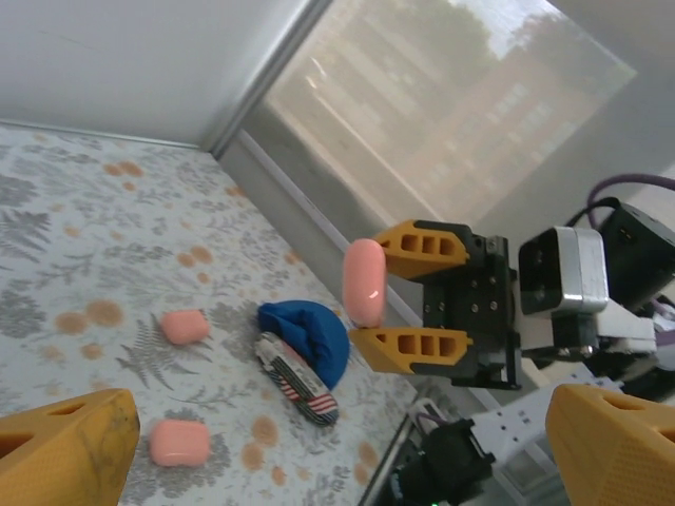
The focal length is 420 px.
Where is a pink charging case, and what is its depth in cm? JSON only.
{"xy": [364, 269], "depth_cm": 20.8}
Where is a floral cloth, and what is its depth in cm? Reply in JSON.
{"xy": [122, 232], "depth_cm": 59.4}
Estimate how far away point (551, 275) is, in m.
0.208
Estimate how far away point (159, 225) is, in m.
0.661
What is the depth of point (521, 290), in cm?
23.5
